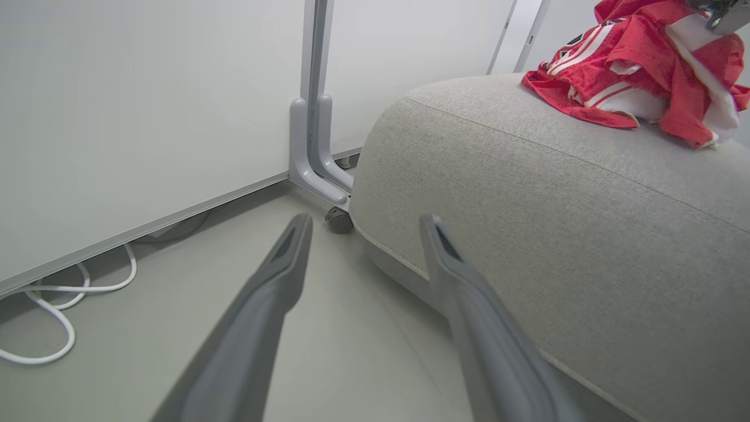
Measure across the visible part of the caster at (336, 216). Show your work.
Actual size ≈ 6.4 cm
Endpoints: (332, 207), (345, 233)
Size in pixels = √((345 - 332)² + (233 - 207)²) = 29 px
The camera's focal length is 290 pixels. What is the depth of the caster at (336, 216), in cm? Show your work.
Distance = focal length · actual size / size in pixels = 290 · 6.4 / 29 = 64.0 cm
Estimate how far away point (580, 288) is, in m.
0.285
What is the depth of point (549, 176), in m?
0.285
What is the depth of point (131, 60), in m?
0.338
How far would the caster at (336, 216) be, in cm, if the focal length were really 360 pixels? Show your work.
Distance = focal length · actual size / size in pixels = 360 · 6.4 / 29 = 79.4 cm
